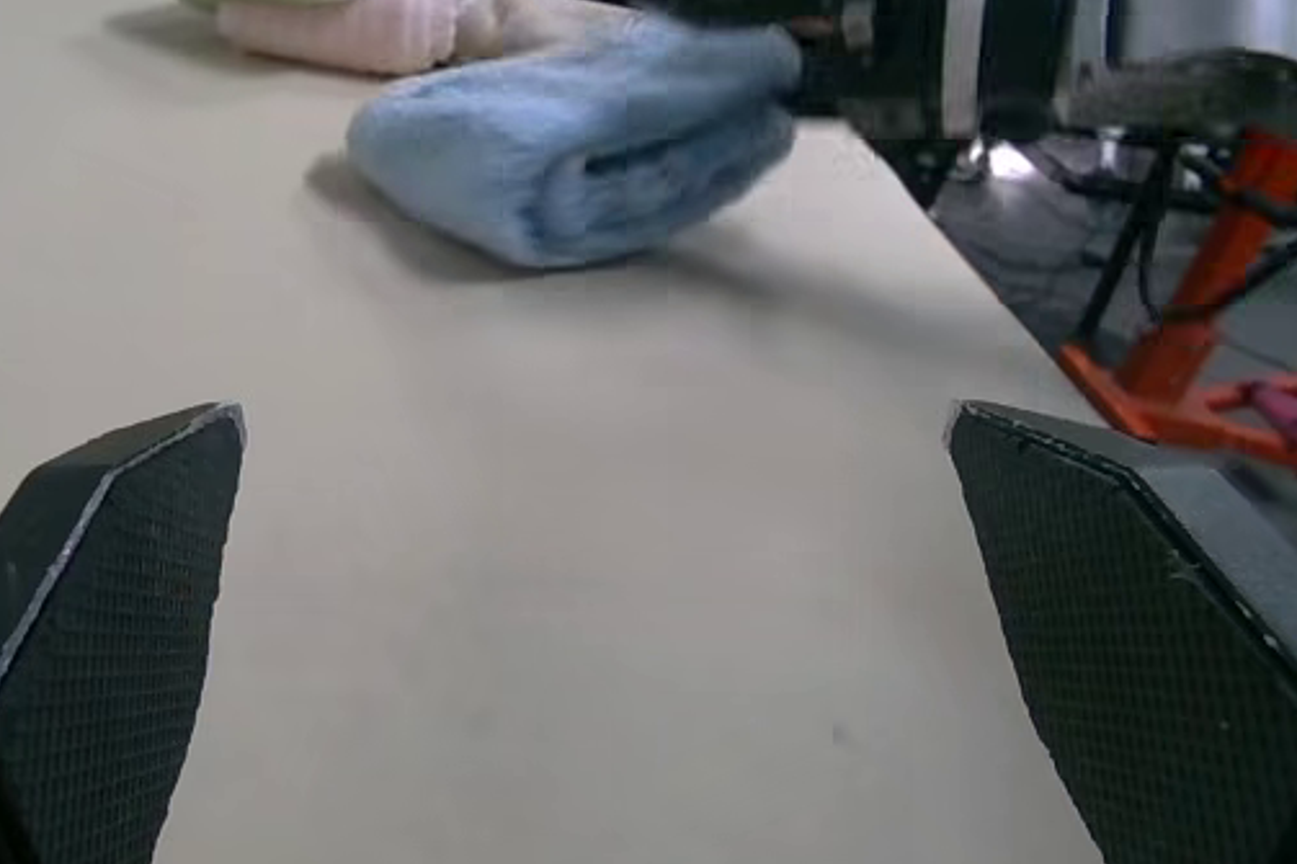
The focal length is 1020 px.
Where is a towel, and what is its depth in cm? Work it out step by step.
Pixel: (568, 158)
Endpoints: (393, 200), (782, 97)
Apparent size = √((782 − 393)² + (200 − 97)²) = 402 px
Real size ≈ 14.4 cm
Distance = focal length × real size / apparent size = 1020 × 14.4 / 402 = 36.5 cm
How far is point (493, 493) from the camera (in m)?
0.232
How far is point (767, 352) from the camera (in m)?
0.325
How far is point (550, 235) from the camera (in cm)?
35.0
